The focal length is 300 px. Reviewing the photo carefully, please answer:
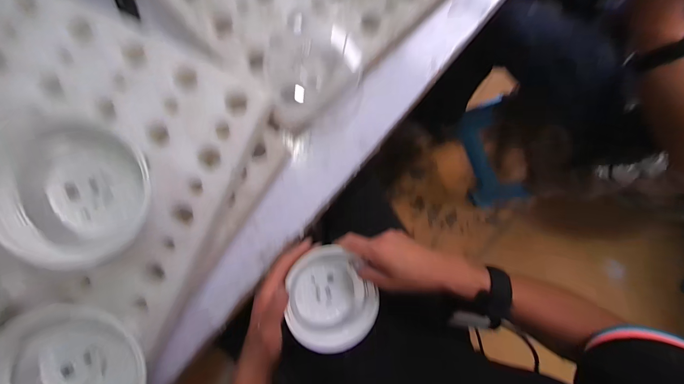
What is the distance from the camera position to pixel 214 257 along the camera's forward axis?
374 millimetres

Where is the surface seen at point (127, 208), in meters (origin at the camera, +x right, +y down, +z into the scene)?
(-0.189, 0.015, 0.268)

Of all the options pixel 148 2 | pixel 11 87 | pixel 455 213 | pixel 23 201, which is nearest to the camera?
pixel 23 201

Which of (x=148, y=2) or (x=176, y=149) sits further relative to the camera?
(x=148, y=2)

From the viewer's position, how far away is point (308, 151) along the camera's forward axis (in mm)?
408

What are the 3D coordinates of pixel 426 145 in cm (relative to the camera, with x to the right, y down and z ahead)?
(32.4, -17.7, 116.1)

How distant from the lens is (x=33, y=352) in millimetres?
253

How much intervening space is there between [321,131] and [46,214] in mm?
287

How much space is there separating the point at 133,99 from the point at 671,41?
2.220 ft

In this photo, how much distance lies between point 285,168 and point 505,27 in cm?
57.0

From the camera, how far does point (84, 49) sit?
1.073 feet

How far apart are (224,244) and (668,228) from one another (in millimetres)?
1605

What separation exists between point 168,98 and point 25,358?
0.26m

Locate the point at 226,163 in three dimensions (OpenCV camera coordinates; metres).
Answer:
(-0.128, -0.032, 0.337)

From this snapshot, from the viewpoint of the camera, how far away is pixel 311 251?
38.7 centimetres

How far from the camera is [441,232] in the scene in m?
1.14

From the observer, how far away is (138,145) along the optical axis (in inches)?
12.74

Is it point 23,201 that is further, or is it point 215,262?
point 215,262

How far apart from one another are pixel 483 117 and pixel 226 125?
2.734 ft

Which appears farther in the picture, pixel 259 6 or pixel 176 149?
pixel 259 6

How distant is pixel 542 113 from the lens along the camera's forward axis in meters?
0.68

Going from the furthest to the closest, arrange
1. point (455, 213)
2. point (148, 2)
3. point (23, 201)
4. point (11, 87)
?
point (455, 213) → point (148, 2) → point (11, 87) → point (23, 201)

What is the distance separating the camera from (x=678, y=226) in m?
1.15
